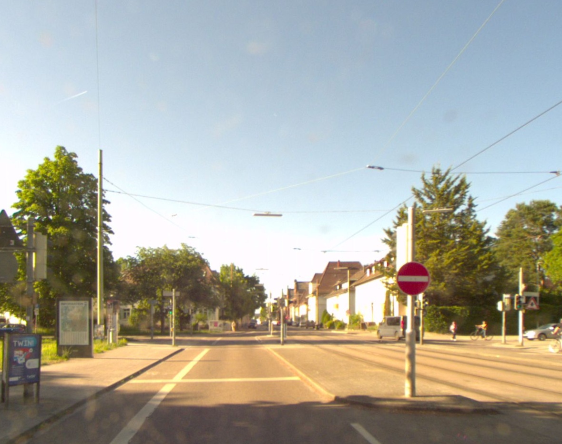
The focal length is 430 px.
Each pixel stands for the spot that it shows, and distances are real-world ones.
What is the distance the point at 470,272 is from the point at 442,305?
15.0 ft

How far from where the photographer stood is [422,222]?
46859 millimetres

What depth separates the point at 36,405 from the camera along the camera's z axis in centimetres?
701

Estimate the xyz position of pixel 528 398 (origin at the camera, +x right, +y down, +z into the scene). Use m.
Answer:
(4.91, 3.56, 8.74)

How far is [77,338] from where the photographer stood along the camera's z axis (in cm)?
1556

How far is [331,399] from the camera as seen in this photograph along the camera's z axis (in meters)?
8.07

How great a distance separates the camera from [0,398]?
7.69 metres

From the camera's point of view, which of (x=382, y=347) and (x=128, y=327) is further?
(x=128, y=327)

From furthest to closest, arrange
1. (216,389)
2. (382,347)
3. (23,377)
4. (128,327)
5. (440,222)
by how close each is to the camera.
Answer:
(128,327), (440,222), (382,347), (216,389), (23,377)

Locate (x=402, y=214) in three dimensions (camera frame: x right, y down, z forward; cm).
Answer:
(1280, -34, 5035)

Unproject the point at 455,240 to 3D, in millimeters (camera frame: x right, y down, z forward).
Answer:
(16496, 2167, 44782)

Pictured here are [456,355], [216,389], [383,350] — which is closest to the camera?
[216,389]

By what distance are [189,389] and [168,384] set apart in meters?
1.02

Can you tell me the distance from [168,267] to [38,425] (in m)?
39.8

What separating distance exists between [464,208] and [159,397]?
47.5 meters

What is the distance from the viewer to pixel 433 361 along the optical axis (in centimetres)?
1645

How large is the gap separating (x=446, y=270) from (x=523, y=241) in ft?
86.6

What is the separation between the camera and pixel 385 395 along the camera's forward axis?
835 cm

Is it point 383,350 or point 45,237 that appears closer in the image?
point 383,350

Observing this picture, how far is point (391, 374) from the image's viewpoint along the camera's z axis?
12.5m

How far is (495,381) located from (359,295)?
61359mm

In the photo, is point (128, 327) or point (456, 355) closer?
point (456, 355)

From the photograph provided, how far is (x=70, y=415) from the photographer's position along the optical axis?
21.6 feet
